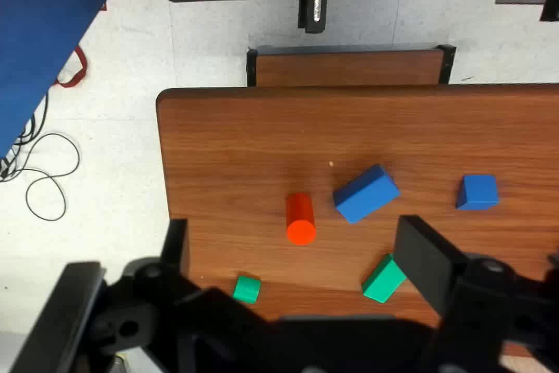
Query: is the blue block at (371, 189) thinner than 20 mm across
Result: No
